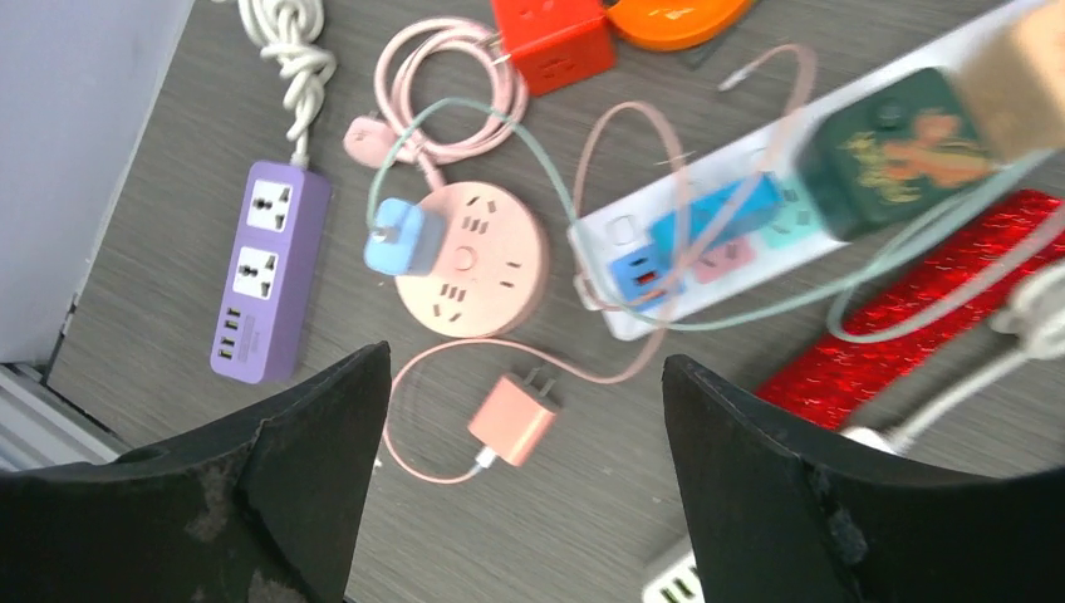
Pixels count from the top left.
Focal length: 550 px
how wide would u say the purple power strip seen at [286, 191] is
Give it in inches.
2.3 in
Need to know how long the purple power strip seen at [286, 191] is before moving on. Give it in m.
0.158 m
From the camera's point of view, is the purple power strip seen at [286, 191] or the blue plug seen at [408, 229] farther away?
The purple power strip
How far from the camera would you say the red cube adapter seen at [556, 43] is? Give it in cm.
31.1 cm
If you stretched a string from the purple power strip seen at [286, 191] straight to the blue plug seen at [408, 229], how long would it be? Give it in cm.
13.6 cm
